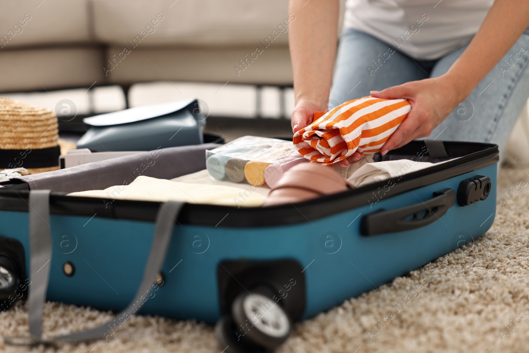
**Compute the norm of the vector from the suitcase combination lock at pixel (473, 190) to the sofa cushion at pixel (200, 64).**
1.543 m.

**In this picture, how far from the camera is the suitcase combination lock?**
1.153 m.

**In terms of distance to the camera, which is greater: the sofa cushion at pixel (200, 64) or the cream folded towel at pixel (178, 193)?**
The sofa cushion.

